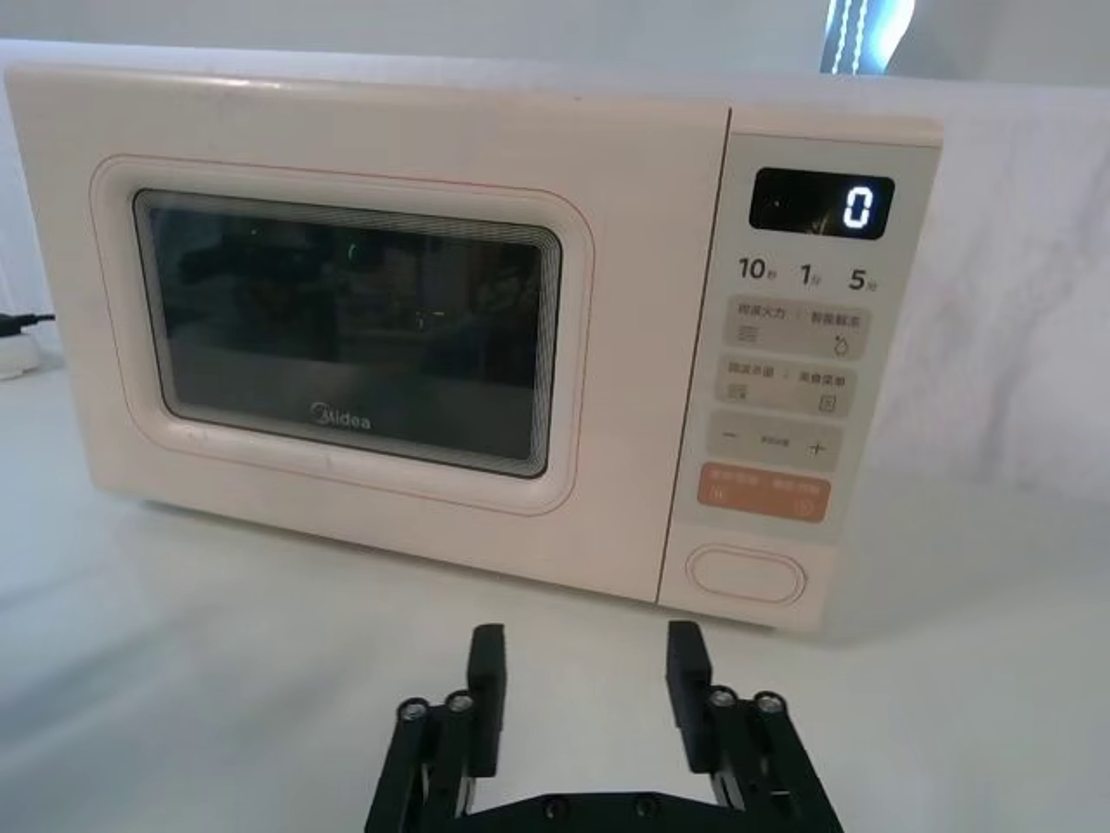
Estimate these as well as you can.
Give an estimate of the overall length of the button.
Maybe 2.3 inches.
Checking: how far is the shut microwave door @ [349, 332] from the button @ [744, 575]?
Best guess: 9.2 inches.
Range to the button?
Roughly 13.3 inches from the viewpoint.
